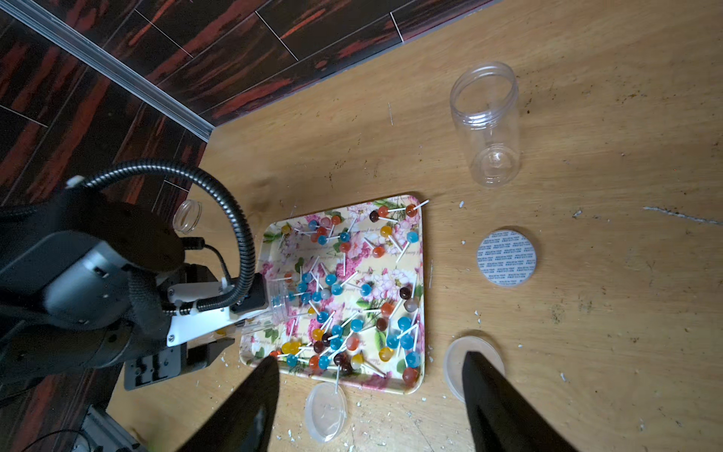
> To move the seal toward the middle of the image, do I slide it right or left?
left
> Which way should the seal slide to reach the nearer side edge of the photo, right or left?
right
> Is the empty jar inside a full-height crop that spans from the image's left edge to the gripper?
no
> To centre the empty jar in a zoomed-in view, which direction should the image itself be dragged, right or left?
left
